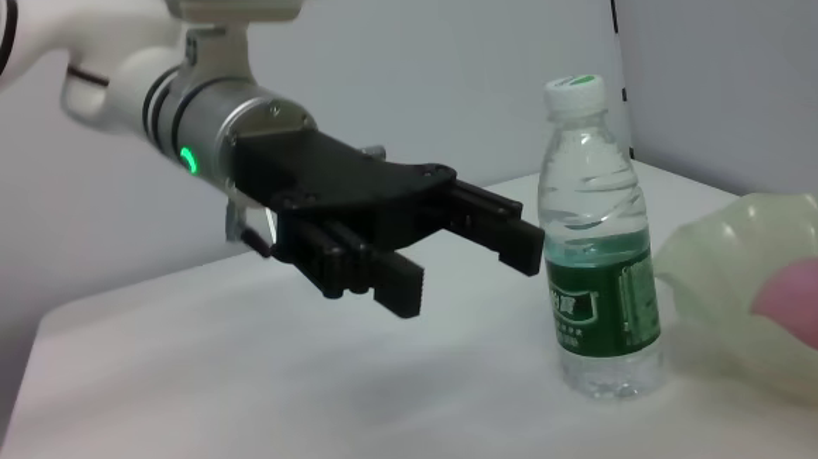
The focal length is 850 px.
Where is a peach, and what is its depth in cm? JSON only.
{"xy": [817, 302], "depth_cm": 45.8}
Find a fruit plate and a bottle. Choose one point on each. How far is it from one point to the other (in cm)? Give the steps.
Fruit plate: at (732, 254), depth ≈ 55.1 cm
Bottle: at (599, 266), depth ≈ 45.3 cm
Difference in the image plane ≈ 10.2 cm
Depth difference = 55.1 − 45.3 = 9.8 cm
Total distance = √(difference in the image plane² + depth difference²) = √(10.2² + 9.8²) = 14.1 cm
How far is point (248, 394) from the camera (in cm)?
55.4
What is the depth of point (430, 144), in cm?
89.5
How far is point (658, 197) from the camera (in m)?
0.786
